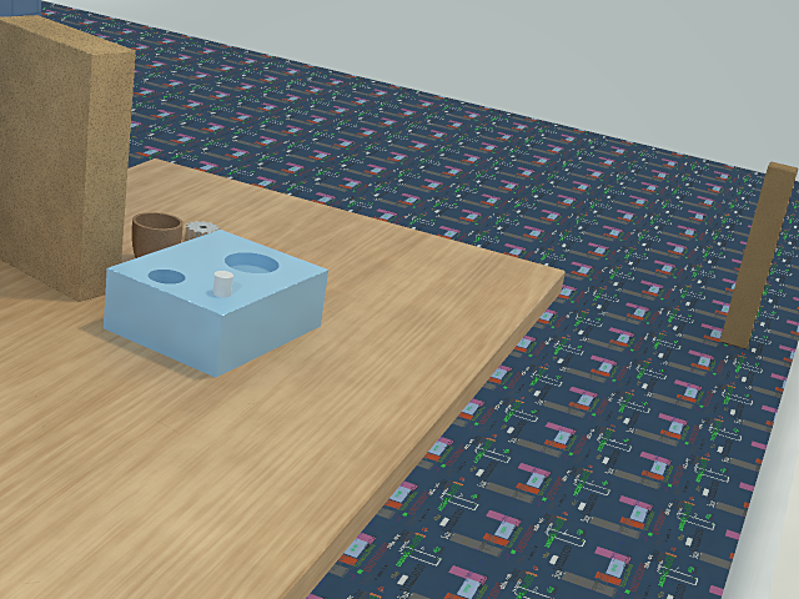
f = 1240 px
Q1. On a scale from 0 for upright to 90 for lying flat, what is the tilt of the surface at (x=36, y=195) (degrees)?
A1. 0

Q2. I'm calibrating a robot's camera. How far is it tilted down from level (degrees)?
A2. 22

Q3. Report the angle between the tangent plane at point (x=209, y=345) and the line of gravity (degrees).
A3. 0

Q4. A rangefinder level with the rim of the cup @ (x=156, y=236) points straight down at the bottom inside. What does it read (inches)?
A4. 1.8

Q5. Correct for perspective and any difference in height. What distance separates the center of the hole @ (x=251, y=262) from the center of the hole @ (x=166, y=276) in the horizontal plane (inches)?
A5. 3.6

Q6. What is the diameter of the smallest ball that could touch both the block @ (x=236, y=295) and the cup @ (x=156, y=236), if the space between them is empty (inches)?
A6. 1.7

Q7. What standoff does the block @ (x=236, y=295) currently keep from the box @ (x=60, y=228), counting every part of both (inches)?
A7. 1.9

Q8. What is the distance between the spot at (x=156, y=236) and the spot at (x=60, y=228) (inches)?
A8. 4.2

